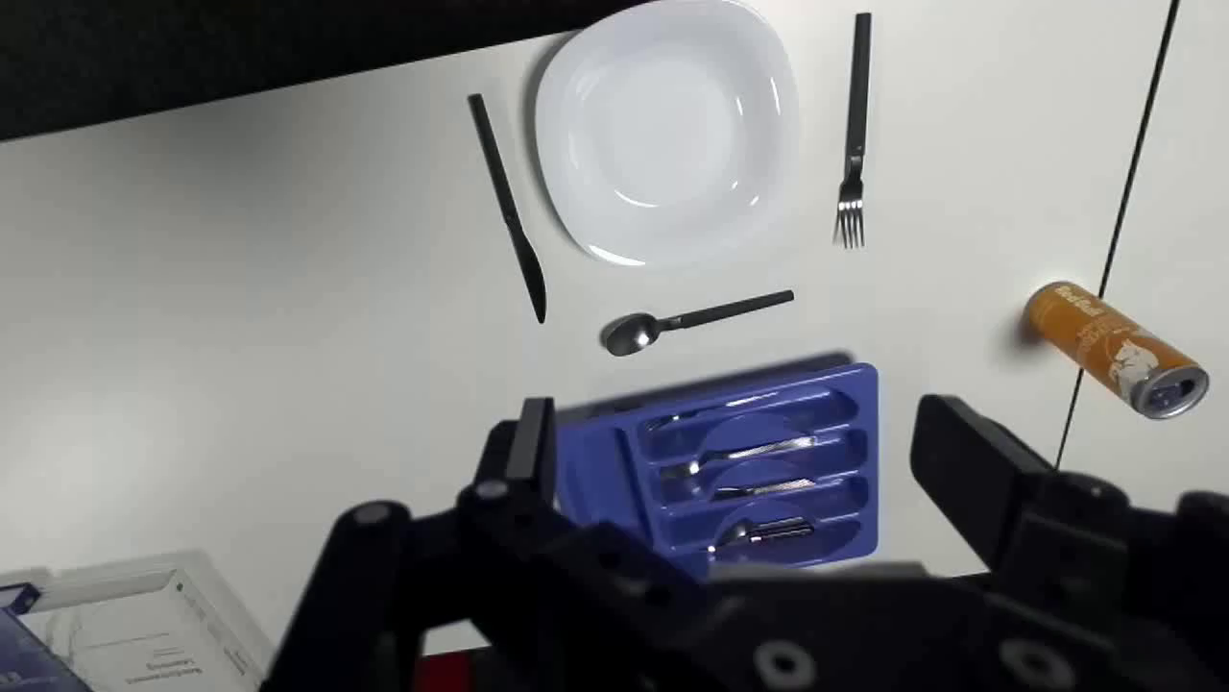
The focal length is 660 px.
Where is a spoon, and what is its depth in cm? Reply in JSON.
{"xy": [734, 309], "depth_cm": 65.5}
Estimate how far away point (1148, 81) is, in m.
0.56
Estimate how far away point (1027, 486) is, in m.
0.12
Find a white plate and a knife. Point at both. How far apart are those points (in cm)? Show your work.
White plate: at (566, 114), depth ≈ 54.3 cm
Knife: at (509, 206), depth ≈ 59.6 cm
Difference in the image plane ≈ 8.5 cm
Depth difference = 59.6 - 54.3 = 5.3 cm
Total distance = √(difference in the image plane² + depth difference²) = √(8.5² + 5.3²) = 10.0 cm
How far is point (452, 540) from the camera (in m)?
0.11
